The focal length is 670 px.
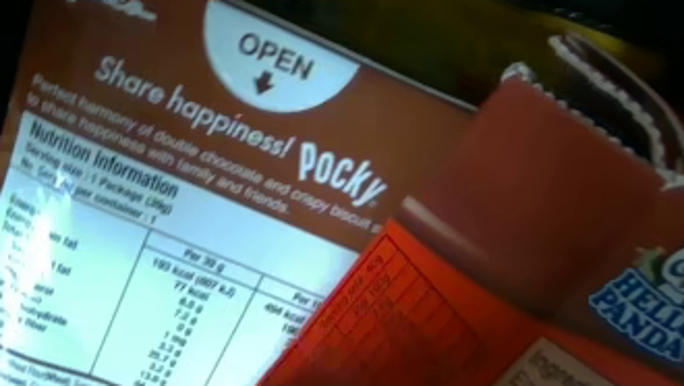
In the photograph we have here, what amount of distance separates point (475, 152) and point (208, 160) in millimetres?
40

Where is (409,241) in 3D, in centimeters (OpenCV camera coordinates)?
(0.9, 0.7, 9.8)

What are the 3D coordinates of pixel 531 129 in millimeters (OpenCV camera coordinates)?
(24, -8, 96)

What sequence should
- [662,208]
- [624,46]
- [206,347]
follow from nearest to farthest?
[662,208], [206,347], [624,46]

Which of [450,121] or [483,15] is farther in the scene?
[483,15]

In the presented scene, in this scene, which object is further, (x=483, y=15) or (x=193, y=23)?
(x=483, y=15)

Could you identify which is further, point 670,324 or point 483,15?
point 483,15

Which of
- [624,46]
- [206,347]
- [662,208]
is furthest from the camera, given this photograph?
[624,46]

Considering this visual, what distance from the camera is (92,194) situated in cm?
10.6

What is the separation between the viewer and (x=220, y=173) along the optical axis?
0.108 meters

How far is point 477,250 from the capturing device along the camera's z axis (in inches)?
3.81

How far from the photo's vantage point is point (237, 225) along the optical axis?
4.35 inches

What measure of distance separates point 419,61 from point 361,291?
6.0 cm

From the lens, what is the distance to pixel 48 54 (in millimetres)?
99

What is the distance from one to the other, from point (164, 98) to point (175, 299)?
0.035 meters

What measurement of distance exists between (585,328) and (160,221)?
6.5 centimetres

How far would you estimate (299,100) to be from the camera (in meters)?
0.106

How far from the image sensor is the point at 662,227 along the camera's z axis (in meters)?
0.096

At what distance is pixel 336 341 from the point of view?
0.102 meters

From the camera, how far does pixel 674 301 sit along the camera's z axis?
0.098 metres

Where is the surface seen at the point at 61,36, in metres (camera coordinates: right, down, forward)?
(-0.043, -0.024, 0.099)

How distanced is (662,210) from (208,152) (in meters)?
0.064
